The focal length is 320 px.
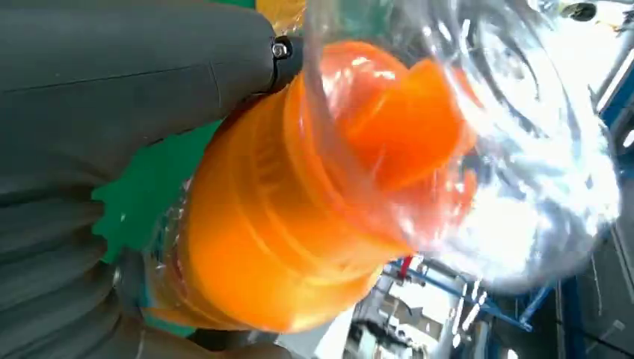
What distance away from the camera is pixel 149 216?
0.35 metres
